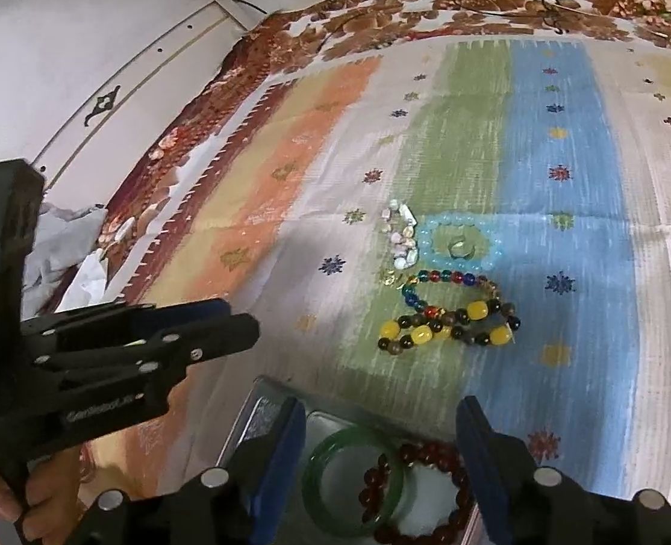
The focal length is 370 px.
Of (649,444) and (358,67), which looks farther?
(358,67)

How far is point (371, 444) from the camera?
0.712ft

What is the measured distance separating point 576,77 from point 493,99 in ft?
0.43

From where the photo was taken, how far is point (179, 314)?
0.18 m

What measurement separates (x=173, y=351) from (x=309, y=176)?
1.072ft

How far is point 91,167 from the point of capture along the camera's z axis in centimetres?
78.8

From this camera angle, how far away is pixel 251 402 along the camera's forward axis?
0.672 ft

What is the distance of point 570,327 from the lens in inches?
8.12

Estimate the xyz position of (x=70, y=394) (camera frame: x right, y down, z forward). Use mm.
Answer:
(-91, 37, 96)

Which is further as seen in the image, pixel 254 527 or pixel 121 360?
pixel 121 360

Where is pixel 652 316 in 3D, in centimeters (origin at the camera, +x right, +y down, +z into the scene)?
(21.0, 2.3, 17.9)

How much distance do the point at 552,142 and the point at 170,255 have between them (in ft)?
1.58

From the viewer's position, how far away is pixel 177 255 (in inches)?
18.43

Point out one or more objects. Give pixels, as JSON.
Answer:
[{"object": "dark red bead bracelet", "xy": [444, 530]}, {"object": "pale stone bracelet", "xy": [405, 238]}, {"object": "multicoloured glass bead bracelet", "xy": [444, 280]}, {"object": "green bangle", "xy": [326, 457]}, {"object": "metal tin", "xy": [263, 418]}, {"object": "light blue bead bracelet", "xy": [462, 244]}]

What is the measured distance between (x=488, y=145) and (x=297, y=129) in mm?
292

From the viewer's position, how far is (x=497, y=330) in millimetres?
226

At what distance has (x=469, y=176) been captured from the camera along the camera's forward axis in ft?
1.07

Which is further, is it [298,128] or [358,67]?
[358,67]
